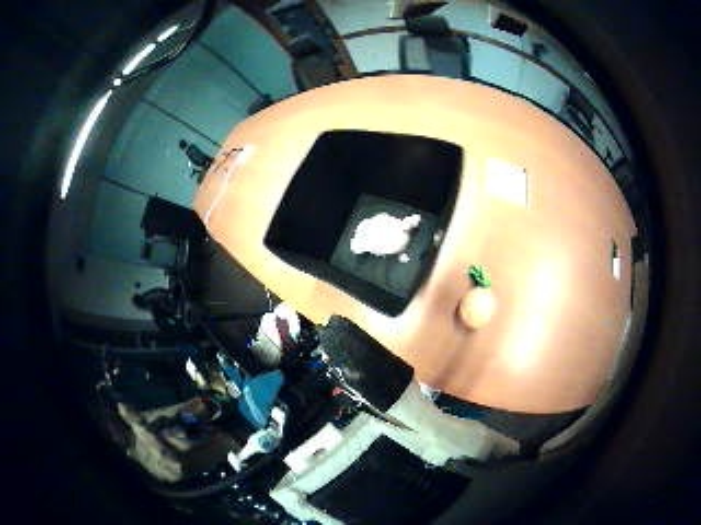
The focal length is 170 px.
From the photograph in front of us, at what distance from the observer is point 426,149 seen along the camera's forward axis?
0.773ft

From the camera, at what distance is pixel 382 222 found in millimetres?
429

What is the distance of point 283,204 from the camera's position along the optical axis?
1.006ft

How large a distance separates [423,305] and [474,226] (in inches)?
10.68

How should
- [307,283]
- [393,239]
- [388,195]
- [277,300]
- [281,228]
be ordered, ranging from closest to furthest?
[281,228] → [393,239] → [388,195] → [307,283] → [277,300]

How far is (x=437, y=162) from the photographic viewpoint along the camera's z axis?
0.829ft

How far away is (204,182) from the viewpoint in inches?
52.79

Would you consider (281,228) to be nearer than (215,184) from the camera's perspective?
Yes

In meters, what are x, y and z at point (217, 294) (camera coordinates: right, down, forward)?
(-2.025, 0.569, 2.119)

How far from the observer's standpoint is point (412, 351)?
0.409 metres

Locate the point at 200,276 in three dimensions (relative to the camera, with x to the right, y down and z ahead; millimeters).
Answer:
(-2851, 368, 2495)

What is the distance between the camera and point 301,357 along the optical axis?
1025mm

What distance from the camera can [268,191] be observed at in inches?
30.27

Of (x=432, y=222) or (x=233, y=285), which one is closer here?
(x=432, y=222)

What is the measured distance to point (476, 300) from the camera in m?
0.309

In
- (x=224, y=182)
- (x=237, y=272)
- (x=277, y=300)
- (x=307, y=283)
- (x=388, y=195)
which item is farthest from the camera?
(x=237, y=272)

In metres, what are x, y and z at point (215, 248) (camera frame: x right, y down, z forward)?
(-2.277, -0.162, 2.362)

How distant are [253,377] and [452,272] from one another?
2.608ft

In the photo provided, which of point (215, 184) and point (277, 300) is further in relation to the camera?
point (277, 300)

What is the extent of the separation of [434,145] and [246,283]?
2236 mm

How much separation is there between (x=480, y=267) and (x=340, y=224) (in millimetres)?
424

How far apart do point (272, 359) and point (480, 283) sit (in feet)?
4.249

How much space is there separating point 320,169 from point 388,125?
479 mm
